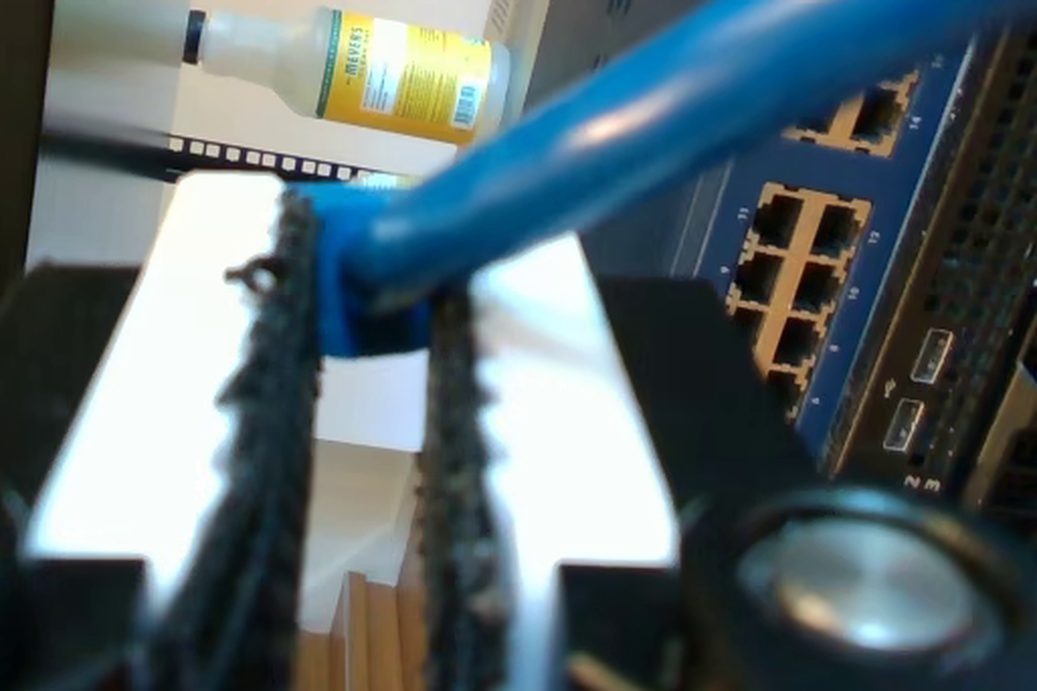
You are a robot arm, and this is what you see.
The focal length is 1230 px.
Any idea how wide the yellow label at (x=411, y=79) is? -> about 6 centimetres
